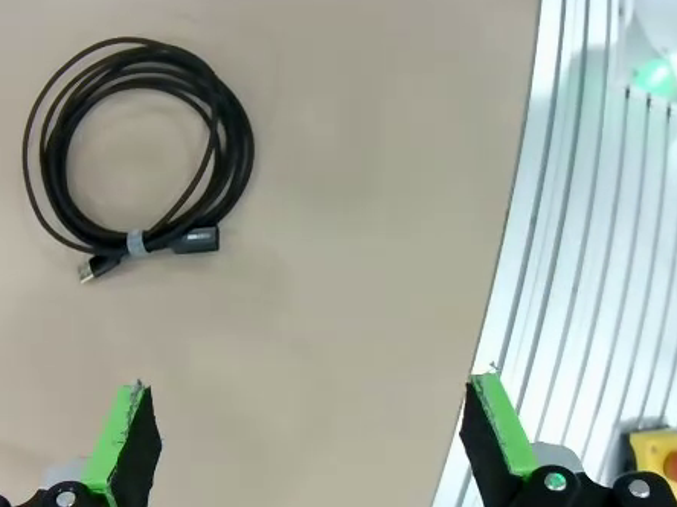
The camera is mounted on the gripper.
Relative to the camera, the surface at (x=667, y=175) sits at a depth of 54.2 centimetres.
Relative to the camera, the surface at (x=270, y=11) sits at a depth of 38.3 centimetres.
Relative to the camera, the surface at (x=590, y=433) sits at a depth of 51.7 centimetres.
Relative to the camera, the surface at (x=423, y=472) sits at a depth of 36.2 centimetres.
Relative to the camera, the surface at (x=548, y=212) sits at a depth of 53.1 centimetres.
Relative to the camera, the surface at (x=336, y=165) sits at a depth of 37.6 centimetres.
